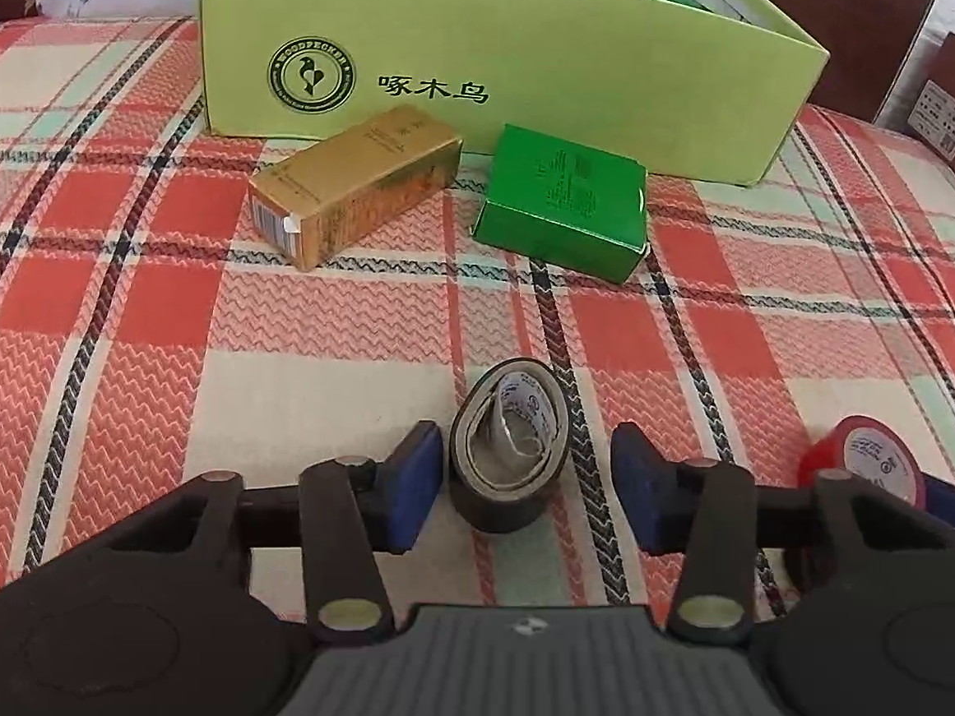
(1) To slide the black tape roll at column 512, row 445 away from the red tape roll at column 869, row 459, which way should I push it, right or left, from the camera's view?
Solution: left
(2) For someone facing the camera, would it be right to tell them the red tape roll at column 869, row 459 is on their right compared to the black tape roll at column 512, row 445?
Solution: no
